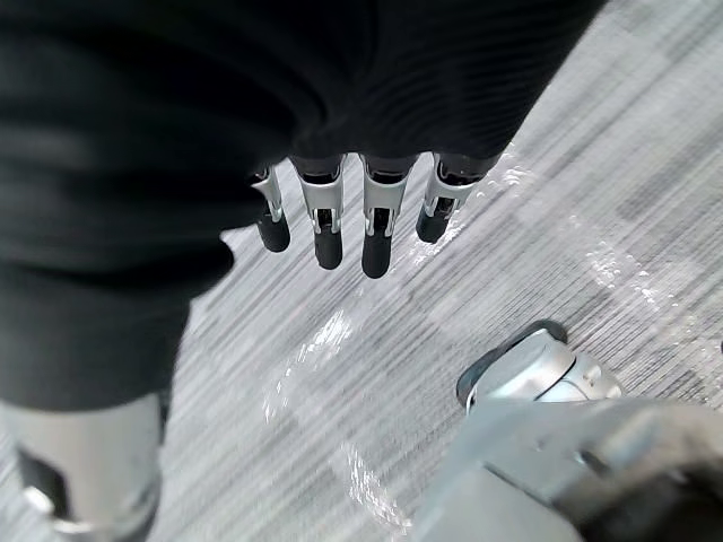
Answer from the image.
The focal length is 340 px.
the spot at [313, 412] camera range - 23 inches
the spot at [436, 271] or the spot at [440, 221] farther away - the spot at [436, 271]
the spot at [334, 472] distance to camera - 23 inches
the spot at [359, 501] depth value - 22 inches
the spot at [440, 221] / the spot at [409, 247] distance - 16 inches
